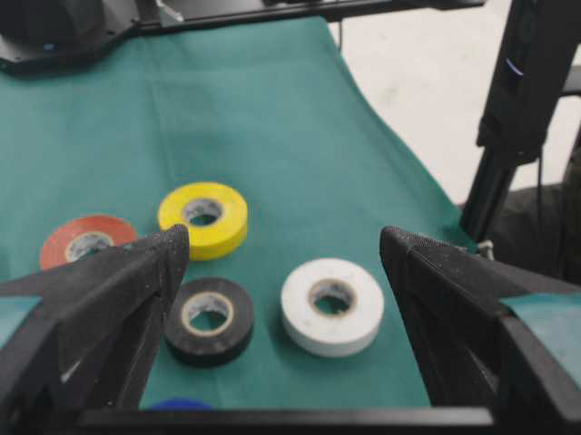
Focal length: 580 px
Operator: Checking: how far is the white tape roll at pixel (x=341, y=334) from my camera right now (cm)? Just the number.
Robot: 40.3
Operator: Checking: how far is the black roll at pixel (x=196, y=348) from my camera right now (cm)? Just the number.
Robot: 39.3
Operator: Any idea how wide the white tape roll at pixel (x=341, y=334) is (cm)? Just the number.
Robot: 7.3
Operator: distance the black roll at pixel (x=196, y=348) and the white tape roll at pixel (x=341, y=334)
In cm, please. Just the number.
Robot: 10.1
